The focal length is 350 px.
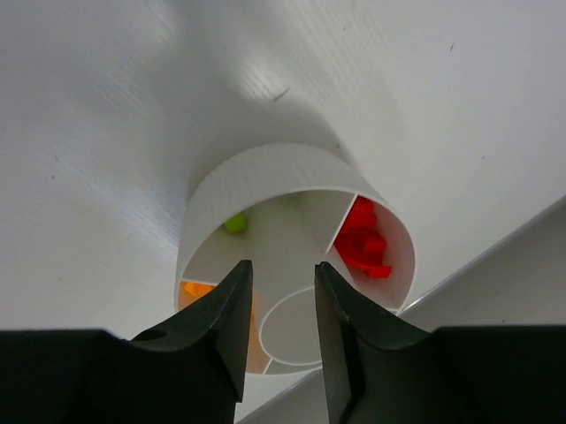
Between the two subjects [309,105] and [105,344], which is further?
[309,105]

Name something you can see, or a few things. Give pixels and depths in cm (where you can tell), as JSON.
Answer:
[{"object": "dish", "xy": [264, 168], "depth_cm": 19.6}, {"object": "green lego", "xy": [234, 224]}]

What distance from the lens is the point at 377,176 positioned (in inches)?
11.30

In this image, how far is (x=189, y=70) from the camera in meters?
0.216

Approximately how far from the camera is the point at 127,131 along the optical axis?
226mm

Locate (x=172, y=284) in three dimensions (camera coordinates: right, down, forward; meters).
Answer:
(-0.100, 0.059, 0.299)

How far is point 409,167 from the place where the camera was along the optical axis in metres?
0.290

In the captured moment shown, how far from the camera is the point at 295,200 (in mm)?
244

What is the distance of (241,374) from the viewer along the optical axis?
114mm

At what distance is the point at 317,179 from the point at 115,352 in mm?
148

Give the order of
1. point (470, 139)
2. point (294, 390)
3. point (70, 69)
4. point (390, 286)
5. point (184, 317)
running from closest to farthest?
1. point (184, 317)
2. point (70, 69)
3. point (390, 286)
4. point (470, 139)
5. point (294, 390)

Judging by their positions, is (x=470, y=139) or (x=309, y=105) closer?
(x=309, y=105)

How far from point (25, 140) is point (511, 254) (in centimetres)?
46.2

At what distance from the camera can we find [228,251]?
0.725 feet

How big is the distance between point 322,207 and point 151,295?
18.3 centimetres

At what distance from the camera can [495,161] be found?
306mm

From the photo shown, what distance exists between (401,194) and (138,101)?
0.712ft

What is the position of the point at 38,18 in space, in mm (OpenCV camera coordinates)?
(-136, -107, 187)
